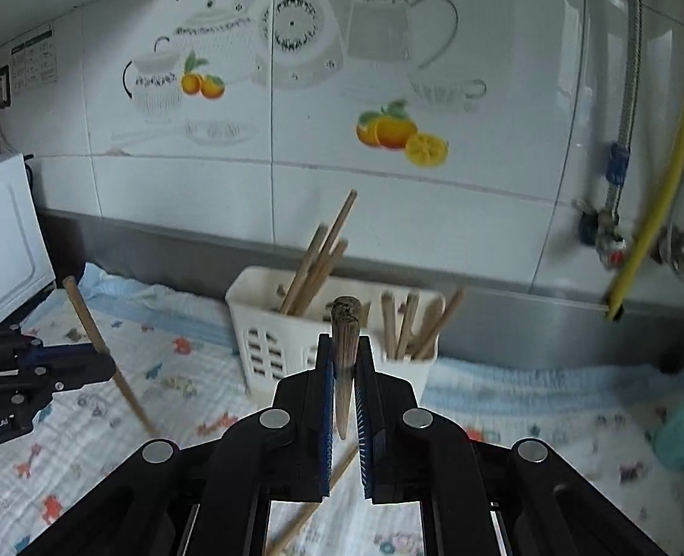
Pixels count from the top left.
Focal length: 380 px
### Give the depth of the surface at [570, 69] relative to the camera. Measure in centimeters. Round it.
28

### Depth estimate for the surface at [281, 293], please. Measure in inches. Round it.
15

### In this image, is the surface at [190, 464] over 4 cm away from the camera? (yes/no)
yes

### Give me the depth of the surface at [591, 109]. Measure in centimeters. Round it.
30

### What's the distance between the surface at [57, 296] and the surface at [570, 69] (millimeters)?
793

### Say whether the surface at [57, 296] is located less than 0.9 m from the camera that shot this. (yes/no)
yes

